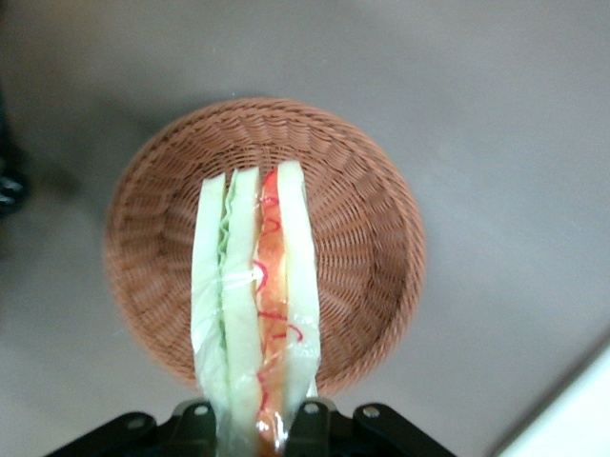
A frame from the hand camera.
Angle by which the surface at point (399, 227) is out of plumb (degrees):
26 degrees
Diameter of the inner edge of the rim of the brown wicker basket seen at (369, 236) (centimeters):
26.9cm
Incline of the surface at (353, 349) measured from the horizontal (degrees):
54 degrees
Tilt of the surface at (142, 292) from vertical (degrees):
29 degrees
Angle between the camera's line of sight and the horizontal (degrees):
77 degrees
